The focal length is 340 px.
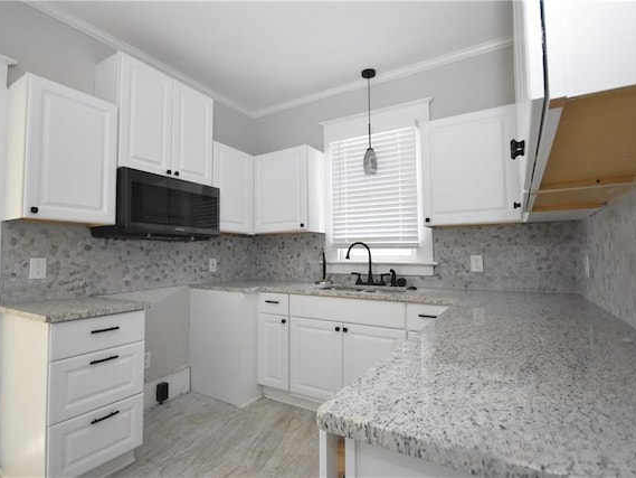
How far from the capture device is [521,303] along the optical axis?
171 centimetres

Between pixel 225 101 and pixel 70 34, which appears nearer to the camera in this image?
pixel 70 34

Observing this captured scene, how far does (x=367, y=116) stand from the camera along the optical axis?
294 cm

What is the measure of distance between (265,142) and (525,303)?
9.11 feet

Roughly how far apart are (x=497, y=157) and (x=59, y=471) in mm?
2840

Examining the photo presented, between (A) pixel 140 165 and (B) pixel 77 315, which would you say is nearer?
(B) pixel 77 315

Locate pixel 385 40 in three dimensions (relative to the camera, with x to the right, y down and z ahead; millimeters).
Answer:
(480, -1417, 2401)

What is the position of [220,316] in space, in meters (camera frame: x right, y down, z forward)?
(-0.77, 0.61, 2.66)

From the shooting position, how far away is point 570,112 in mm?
505

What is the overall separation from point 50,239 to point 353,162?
228cm

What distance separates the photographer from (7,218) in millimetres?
1772

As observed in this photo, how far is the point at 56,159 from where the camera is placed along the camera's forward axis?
5.78 ft

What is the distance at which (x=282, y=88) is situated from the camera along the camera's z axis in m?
3.08

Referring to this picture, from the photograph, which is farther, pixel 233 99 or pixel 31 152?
pixel 233 99

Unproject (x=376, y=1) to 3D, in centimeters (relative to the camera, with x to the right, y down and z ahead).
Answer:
(35, -143, 202)

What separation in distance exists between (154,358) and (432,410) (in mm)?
2565

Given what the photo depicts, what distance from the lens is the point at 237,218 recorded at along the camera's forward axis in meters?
2.95

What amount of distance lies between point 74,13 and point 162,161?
101 cm

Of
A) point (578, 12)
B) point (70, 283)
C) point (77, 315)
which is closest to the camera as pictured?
point (578, 12)

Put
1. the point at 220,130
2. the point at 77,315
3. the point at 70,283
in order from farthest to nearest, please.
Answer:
the point at 220,130, the point at 70,283, the point at 77,315

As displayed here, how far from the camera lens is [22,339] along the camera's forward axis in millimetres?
1656

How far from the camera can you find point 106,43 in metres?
2.32

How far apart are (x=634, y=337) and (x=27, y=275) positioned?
2704 millimetres
